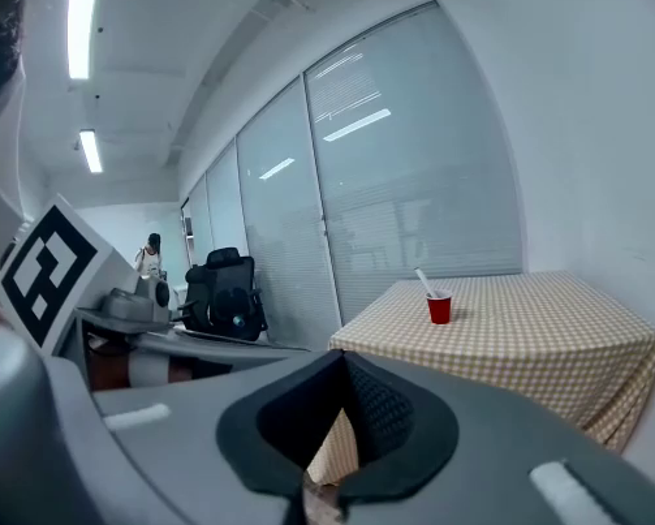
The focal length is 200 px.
Give a pixel on the black office chair, and its distance along the optical axis in m. <229, 293>, 1.709 m
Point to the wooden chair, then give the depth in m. Not visible
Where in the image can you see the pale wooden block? Not in view
